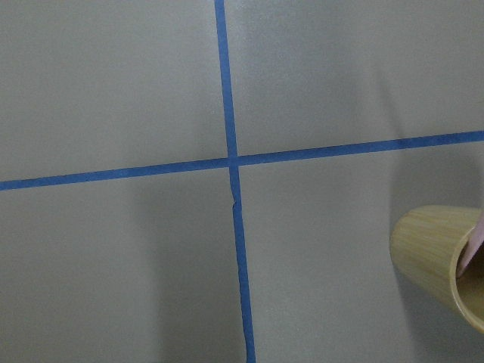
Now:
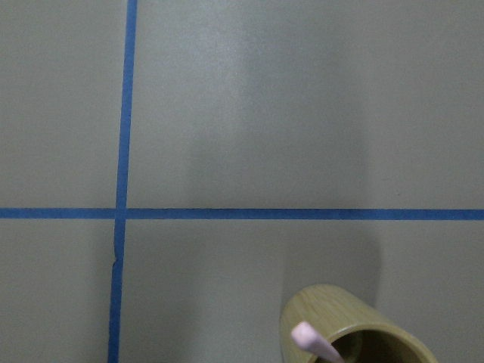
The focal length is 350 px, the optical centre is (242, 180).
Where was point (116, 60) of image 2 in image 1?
[210, 22]
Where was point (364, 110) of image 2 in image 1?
[454, 37]
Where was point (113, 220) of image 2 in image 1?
[227, 168]
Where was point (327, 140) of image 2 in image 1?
[420, 71]
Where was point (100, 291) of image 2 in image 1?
[225, 230]
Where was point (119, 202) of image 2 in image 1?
[230, 152]
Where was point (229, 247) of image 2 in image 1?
[335, 181]
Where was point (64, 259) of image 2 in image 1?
[190, 206]
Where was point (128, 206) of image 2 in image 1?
[239, 154]
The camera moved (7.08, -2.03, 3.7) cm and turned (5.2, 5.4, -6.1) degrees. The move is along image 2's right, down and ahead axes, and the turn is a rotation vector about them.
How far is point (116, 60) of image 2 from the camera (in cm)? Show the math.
Same point in image 1: (210, 22)
Lens distortion: small
Corrected for the turn = (210, 22) rotated by (-5.2, -5.4, 6.1) degrees = (193, 53)
Shift in x = 193 - 116 = 77 px
Pixels from centre = 193 - 242 = -49 px
Depth = (focal length * move right - pixels from centre * move ahead) / shift = (350 * 7.08 - (-49) * 3.7) / 77 = (2478 - (-181.3)) / 77 = 2659.3 / 77 = 34.5 cm
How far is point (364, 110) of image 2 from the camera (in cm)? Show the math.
Same point in image 1: (454, 37)
Lens distortion: small
Corrected for the turn = (454, 37) rotated by (-5.2, -5.4, 6.1) degrees = (417, 98)
Shift in x = 417 - 364 = 53 px
Pixels from centre = 417 - 242 = 175 px
Depth = (focal length * move right - pixels from centre * move ahead) / shift = (350 * 7.08 - 175 * 3.7) / 53 = (2478 - 647.5) / 53 = 1830.5 / 53 = 34.5 cm
